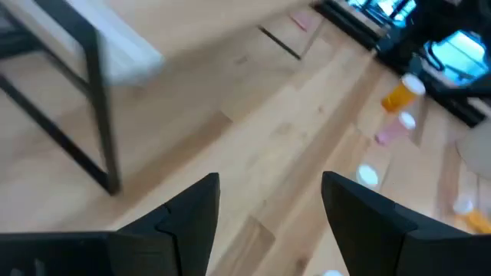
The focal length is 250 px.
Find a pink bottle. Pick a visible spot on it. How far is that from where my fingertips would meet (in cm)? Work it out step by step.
Where the fingertips would meet: pixel (271, 183), depth ~ 11.0 cm
Pink bottle: pixel (403, 125), depth ~ 39.2 cm
Ahead = object depth - fingertip depth = 39.2 - 11.0 = 28.2 cm
Right of the fingertips ~ 23.6 cm
Down from the fingertips ~ -4.3 cm
Straight-line distance = sqrt(ahead**2 + right**2 + down**2) = sqrt(28.2**2 + 23.6**2 + (-4.3)**2) = 37.0 cm
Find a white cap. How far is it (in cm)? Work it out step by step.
Pixel: (413, 83)
Edges: (404, 74), (423, 93)
Size in the image = sqrt((423 - 404)**2 + (93 - 74)**2) = 27 px
Physical size ~ 4.9 cm
Depth = focal length * physical size / size in the image = 250 * 4.9 / 27 = 45.4 cm
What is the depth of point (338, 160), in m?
0.38
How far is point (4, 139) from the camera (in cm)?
23.2
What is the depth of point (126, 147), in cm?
27.0
